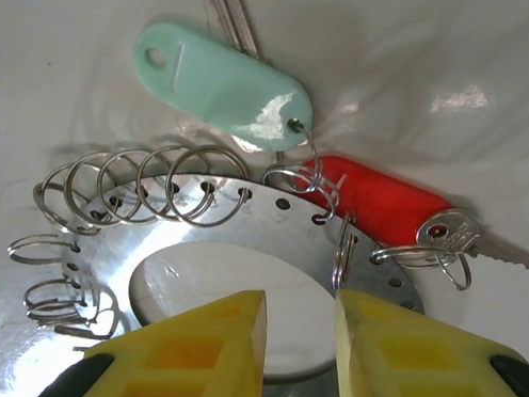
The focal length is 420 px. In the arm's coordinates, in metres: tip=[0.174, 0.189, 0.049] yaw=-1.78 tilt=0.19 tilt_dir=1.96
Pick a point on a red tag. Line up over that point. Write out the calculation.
Red tag: pixel (390, 206)
Where the gripper would land: (319, 211)
Offset right in the picture ≈ 0.020 m
Offset up in the picture ≈ 0.004 m
Picture right, in the arm's axes = (cos(yaw), sin(yaw)) = (cos(-1.78), sin(-1.78)) = (-0.208, -0.978)
Picture up, in the arm's axes = (-sin(yaw), cos(yaw)) = (0.978, -0.208)
Move = offset right × picture right + offset up × picture up = 0.020 × (-0.208, -0.978) + 0.004 × (0.978, -0.208) = (0.000, -0.020) m
Target = tip + move = (0.174, 0.189) + (0.000, -0.020) = (0.174, 0.169) m
Distance to move = √(0.000² + (-0.020)²) = 0.02000 m
Lined up to begin with (within 0.02 m)? 0.02000 ≥ 0.02, so no
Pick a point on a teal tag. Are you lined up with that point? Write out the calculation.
Teal tag: pixel (196, 75)
Where the gripper would land: (319, 211)
Offset right in the picture ≈ -0.033 m
Offset up in the picture ≈ 0.040 m
Picture right, in the arm's axes = (cos(yaw), sin(yaw)) = (cos(-1.78), sin(-1.78)) = (-0.208, -0.978)
Picture up, in the arm's axes = (-sin(yaw), cos(yaw)) = (0.978, -0.208)
Move = offset right × picture right + offset up × picture up = -0.033 × (-0.208, -0.978) + 0.040 × (0.978, -0.208) = (0.046, 0.024) m
Target = tip + move = (0.174, 0.189) + (0.046, 0.024) = (0.220, 0.213) m
Distance to move = √(0.046² + 0.024²) = 0.052 m
Lined up (within 0.02 m)? 0.052 ≥ 0.02, so no
